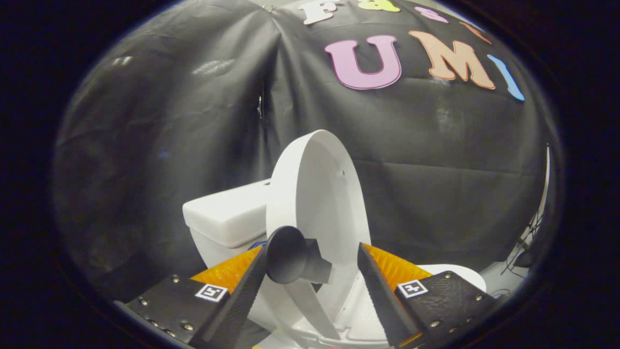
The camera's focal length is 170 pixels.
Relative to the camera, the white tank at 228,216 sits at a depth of 15.4 cm.
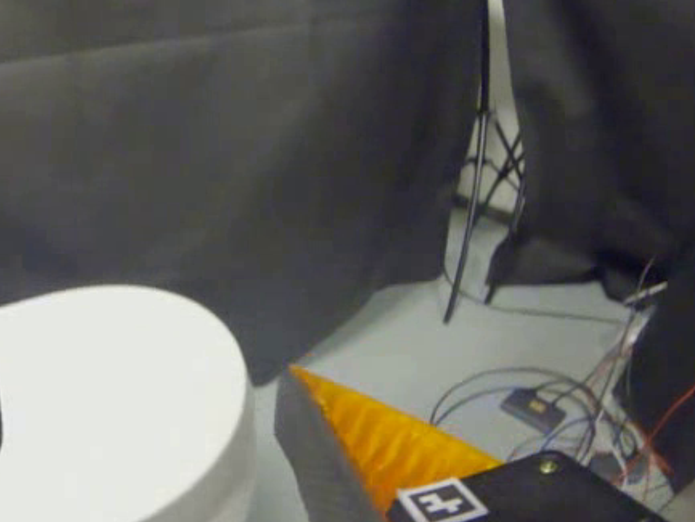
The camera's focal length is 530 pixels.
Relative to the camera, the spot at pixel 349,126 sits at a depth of 80.2 cm.
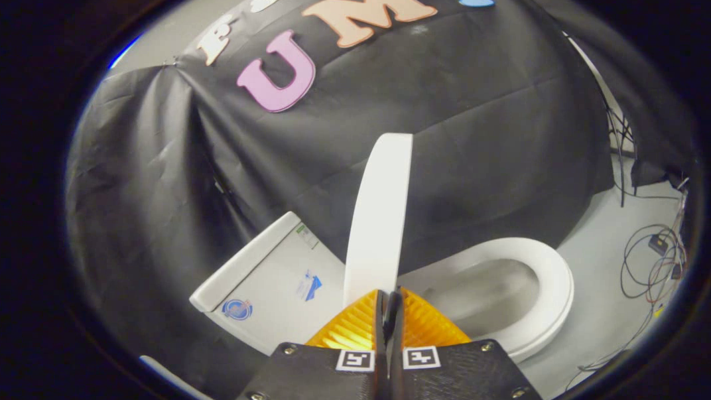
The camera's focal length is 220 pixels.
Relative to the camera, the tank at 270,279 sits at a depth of 32.9 cm.
